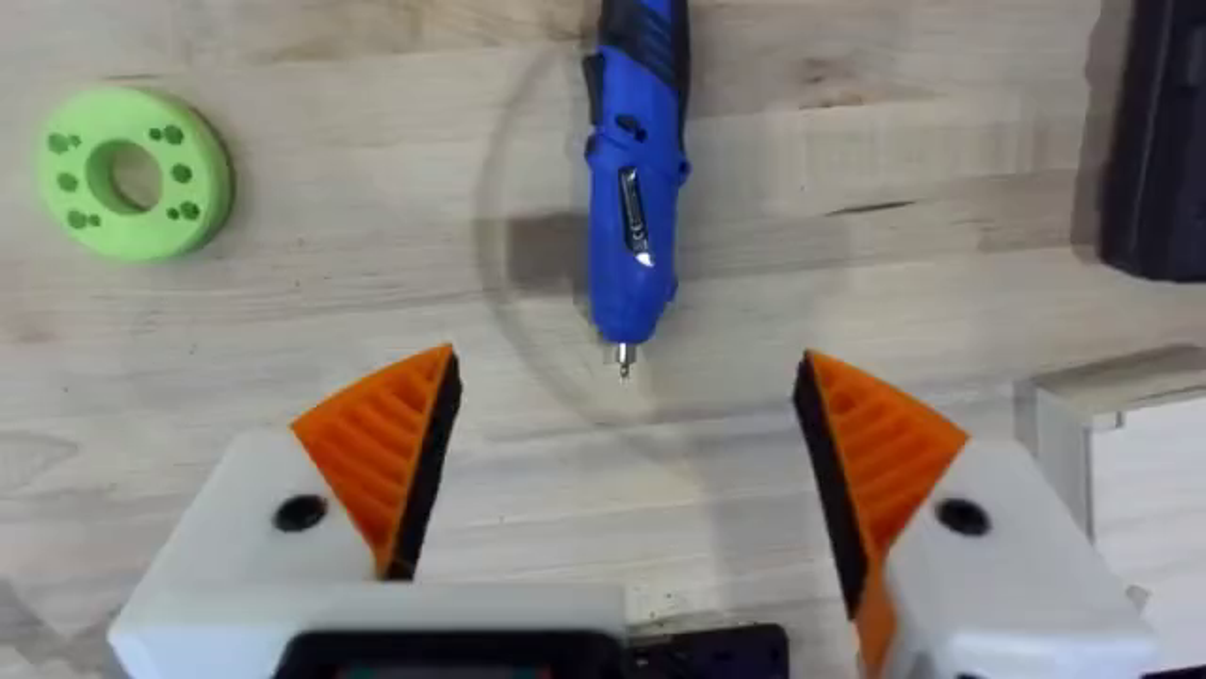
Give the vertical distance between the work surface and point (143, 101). Measured up from the work surface, point (143, 101) is at 2.0 cm.
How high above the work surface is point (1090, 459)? Point (1090, 459) is 5.0 cm above the work surface.
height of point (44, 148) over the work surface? Point (44, 148) is 2.0 cm above the work surface.
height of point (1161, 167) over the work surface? Point (1161, 167) is 4.5 cm above the work surface.
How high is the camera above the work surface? The camera is 39.5 cm above the work surface.
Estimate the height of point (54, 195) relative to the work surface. Measured up from the work surface, point (54, 195) is at 2.0 cm.
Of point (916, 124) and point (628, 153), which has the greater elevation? Of point (916, 124) and point (628, 153), point (628, 153) is higher.
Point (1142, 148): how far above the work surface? Measured up from the work surface, point (1142, 148) is at 3.2 cm.
